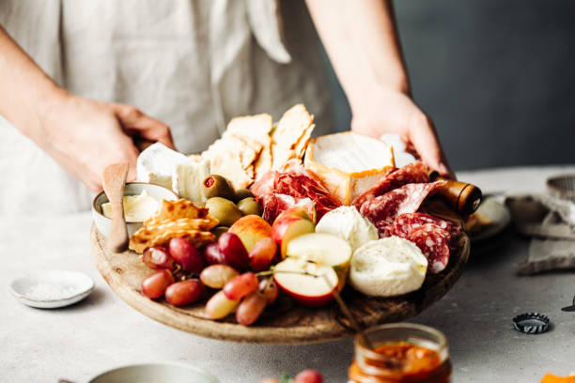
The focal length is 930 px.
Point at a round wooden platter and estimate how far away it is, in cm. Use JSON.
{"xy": [273, 315], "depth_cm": 77.2}
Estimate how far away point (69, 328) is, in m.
0.907
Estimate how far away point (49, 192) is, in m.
1.296
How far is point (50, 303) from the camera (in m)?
0.934
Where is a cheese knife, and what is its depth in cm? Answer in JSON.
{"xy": [117, 206], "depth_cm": 85.8}
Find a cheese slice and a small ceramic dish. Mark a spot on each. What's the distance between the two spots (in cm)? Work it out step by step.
Cheese slice: pixel (349, 162), depth ≈ 96.5 cm
Small ceramic dish: pixel (128, 191), depth ≈ 90.6 cm
Difference across the image ≈ 22.2 cm
Depth difference = 96.5 - 90.6 = 5.9 cm
Distance = sqrt(difference across the image^2 + depth difference^2) = sqrt(22.2^2 + 5.9^2) = 23.0 cm
